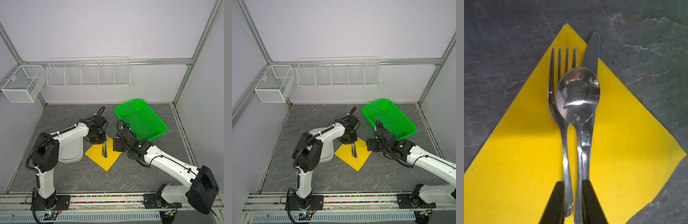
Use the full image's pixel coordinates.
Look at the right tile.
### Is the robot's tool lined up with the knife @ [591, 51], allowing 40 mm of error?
no

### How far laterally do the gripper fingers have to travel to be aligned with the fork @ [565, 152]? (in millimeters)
3 to the left

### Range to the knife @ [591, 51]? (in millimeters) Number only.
109

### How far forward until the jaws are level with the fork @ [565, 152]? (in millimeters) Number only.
39

